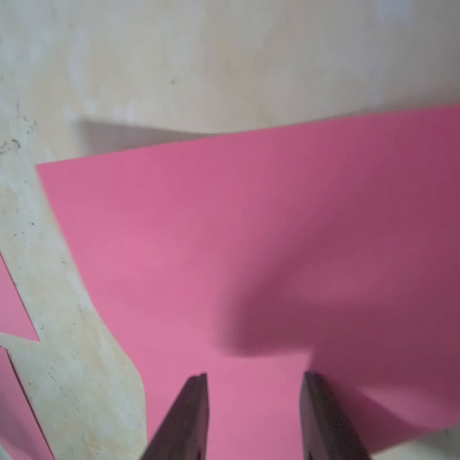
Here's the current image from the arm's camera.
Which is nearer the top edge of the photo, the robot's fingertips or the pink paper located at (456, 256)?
The pink paper located at (456, 256).

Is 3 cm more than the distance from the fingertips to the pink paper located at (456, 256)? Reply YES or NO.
NO.

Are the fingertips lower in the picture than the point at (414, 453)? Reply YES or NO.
NO.

